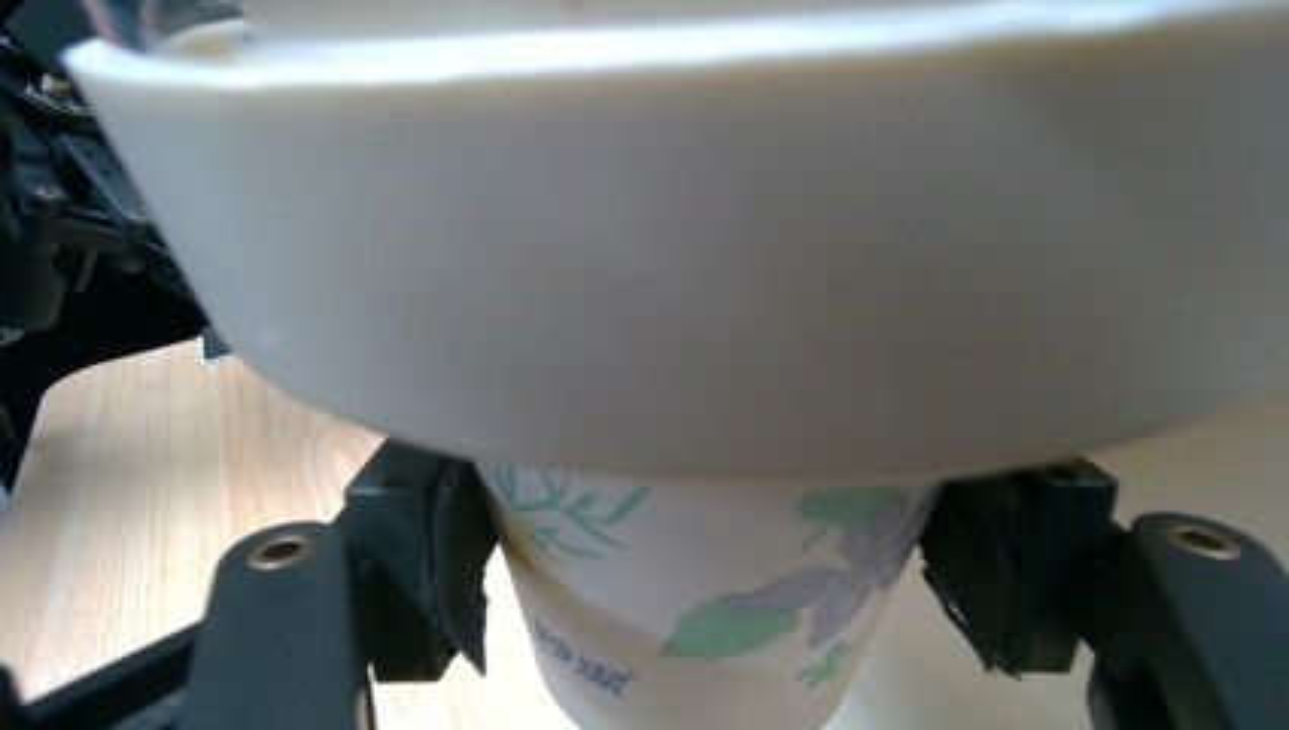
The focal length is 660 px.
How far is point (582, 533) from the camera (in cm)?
6.6
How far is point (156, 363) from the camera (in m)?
0.380
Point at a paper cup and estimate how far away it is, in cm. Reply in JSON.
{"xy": [703, 588], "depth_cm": 6.7}
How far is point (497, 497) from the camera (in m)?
0.075
